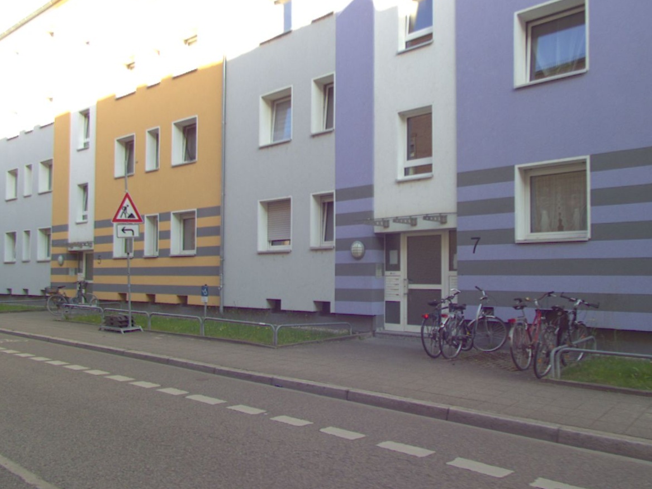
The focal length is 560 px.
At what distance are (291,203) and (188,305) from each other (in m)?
4.97

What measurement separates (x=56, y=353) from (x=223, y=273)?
5364 mm

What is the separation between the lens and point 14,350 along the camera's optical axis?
11.5m

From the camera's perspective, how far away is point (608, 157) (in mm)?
9014

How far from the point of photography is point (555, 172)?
997 centimetres

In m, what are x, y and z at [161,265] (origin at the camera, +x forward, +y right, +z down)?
(17.58, -5.19, 0.63)

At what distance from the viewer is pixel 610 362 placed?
26.7 ft

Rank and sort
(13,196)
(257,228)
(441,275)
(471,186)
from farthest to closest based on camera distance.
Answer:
1. (13,196)
2. (257,228)
3. (441,275)
4. (471,186)

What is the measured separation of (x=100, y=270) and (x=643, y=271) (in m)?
17.2

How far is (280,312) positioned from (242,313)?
135 centimetres

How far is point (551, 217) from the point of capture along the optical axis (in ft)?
32.8

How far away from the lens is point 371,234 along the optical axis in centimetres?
1220

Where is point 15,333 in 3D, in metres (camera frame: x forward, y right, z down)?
(14.41, -8.09, 2.25)

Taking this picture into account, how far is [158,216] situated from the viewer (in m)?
17.8

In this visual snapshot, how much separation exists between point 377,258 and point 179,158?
27.7 feet

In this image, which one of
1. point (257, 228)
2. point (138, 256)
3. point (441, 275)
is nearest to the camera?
point (441, 275)

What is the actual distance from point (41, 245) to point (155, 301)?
8.84 metres

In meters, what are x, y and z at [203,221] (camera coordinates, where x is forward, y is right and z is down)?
(16.32, -3.58, -0.65)

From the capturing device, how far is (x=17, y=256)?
2445 cm

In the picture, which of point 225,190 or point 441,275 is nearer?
point 441,275

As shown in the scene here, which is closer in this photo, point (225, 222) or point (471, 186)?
point (471, 186)

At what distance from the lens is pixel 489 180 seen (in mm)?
10395

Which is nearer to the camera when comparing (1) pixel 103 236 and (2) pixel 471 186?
(2) pixel 471 186
